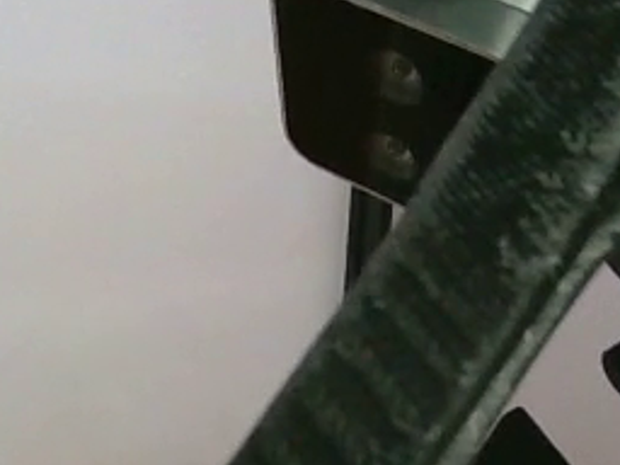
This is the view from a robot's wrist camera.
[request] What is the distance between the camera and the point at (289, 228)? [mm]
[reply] 786 millimeters.
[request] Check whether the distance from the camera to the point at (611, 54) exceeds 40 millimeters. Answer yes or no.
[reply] Yes.
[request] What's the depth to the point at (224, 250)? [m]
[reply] 0.730 meters.
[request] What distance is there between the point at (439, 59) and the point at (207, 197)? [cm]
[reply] 58.2 centimeters.
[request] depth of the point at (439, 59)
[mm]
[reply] 134 millimeters.
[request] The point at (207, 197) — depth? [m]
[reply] 0.708 meters.
